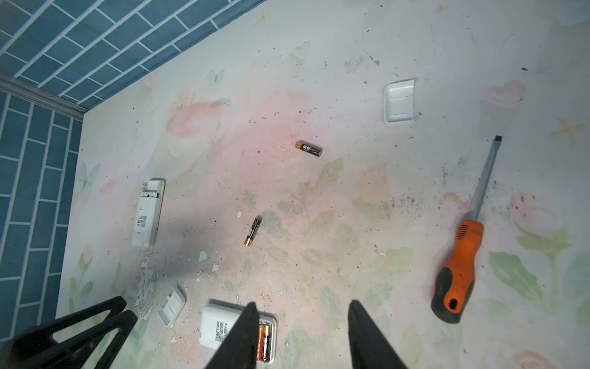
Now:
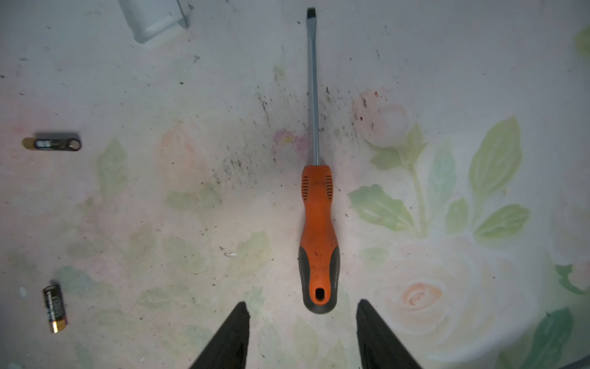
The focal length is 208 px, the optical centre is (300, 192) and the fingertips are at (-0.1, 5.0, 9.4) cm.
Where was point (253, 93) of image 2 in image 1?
[440, 166]
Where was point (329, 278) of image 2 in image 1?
[464, 297]
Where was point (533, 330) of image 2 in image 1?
out of view
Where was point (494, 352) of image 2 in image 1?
out of view
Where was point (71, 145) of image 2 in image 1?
[318, 153]
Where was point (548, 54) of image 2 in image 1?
out of view
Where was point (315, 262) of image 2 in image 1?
[458, 280]
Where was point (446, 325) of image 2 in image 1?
out of view
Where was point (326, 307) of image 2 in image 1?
[453, 317]
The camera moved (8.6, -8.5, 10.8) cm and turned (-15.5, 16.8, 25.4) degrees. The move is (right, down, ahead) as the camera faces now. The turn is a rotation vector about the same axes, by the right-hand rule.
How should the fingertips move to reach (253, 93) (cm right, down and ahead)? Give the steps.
In image 1: (440, 166)
Lens distortion: small
Corrected for the turn = (440, 166) rotated by (15.5, -16.8, -25.4) degrees = (340, 69)
Disparity in x = 340 − 253 = 87 px
Pixels from centre = 340 − 300 = 40 px
Depth = (focal length × move right − pixels from centre × move ahead) ÷ disparity = (208 × 8.6 − 40 × 10.8) ÷ 87 = (1788.8 − 432) ÷ 87 = 1356.8 ÷ 87 = 15.6 cm
Right of the camera ≈ -3.5 cm
Down from the camera ≈ -7.0 cm
From the fingertips = (right, down, depth) − fingertips = (-3.5, -7.0, 15.6) − (-0.1, 5.0, 9.4) = (-3.4, -12.0, 6.2) cm
Would closing now pinch that exact spot? no
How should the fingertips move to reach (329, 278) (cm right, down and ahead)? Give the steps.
In image 1: (464, 297)
Lens distortion: small
Corrected for the turn = (464, 297) rotated by (15.5, -16.8, -25.4) degrees = (389, 173)
Disparity in y = 173 − 278 = -105 px
Pixels from centre = 173 − 192 = -19 px
Depth = (focal length × move down − pixels from centre × move ahead) ÷ disparity = (208 × (-8.5) − (-19) × 10.8) ÷ (-105) = (-1768 − (-205.2)) ÷ (-105) = -1562.8 ÷ (-105) = 14.9 cm
Right of the camera ≈ 2.1 cm
Down from the camera ≈ 5.7 cm
From the fingertips = (right, down, depth) − fingertips = (2.1, 5.7, 14.9) − (-0.1, 5.0, 9.4) = (2.2, 0.7, 5.5) cm
Would closing now pinch that exact spot? no
